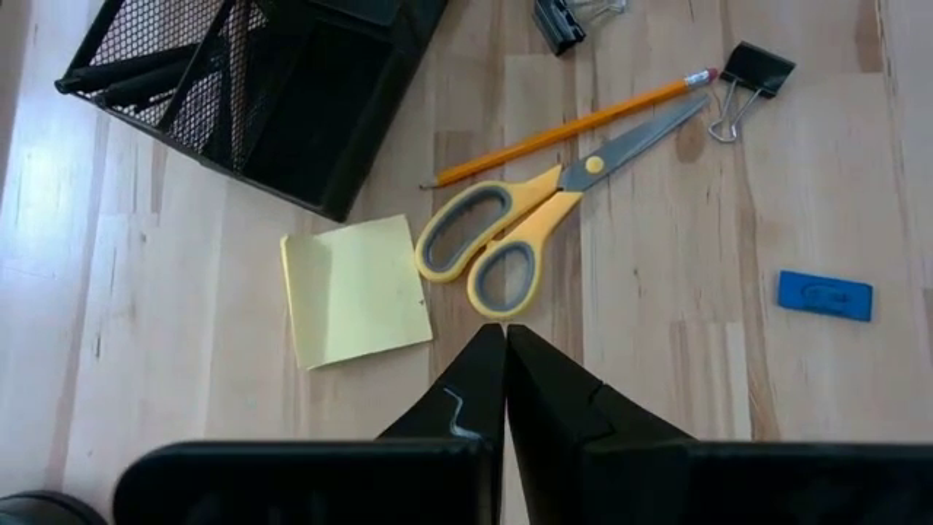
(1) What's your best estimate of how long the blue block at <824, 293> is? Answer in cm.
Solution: Around 4.9 cm, longest side.
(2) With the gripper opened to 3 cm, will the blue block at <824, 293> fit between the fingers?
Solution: Yep
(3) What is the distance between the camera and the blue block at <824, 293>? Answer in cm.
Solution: Around 25.1 cm.
